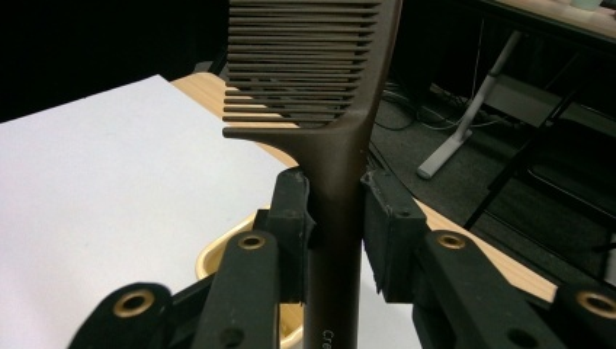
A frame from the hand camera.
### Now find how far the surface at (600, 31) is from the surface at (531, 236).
Roughly 786 mm

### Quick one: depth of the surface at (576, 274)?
Roughly 1118 mm

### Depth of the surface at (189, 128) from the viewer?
Roughly 450 mm

